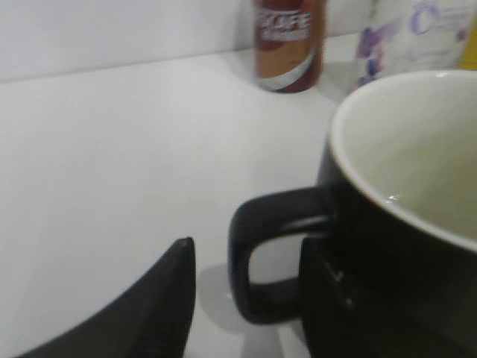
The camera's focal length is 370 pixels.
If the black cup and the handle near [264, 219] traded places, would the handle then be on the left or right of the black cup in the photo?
Right
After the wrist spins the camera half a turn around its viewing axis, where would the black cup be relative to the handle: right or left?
Left
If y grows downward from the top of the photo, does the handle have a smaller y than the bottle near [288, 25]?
No
